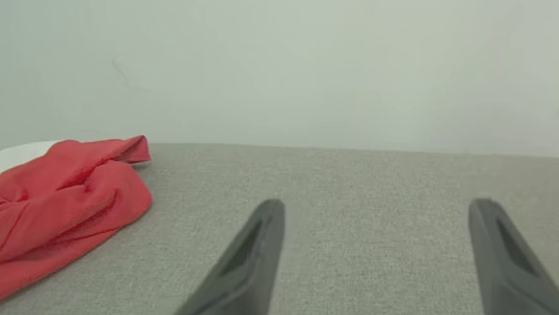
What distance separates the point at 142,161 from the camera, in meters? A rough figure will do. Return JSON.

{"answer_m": 0.44}

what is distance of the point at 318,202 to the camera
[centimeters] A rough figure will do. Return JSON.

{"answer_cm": 36}

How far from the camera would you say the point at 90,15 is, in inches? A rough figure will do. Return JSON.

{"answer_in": 24}

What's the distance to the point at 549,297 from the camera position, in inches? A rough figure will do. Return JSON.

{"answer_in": 3}

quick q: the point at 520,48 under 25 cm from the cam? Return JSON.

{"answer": false}

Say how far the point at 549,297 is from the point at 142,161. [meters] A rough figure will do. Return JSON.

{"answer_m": 0.40}

